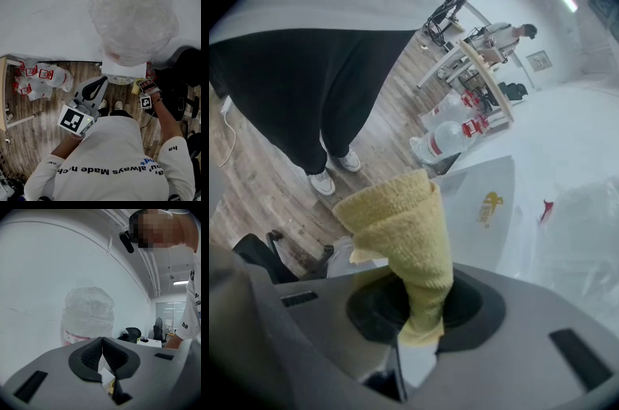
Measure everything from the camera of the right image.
| the folded yellow terry cloth located at 402,228 range from camera | 60 millimetres |
| estimated depth of the point at 434,275 | 64 millimetres |
| straight-line distance the folded yellow terry cloth located at 402,228 to the point at 338,175 | 849 millimetres |
| range to the point at 338,175 | 726 millimetres |
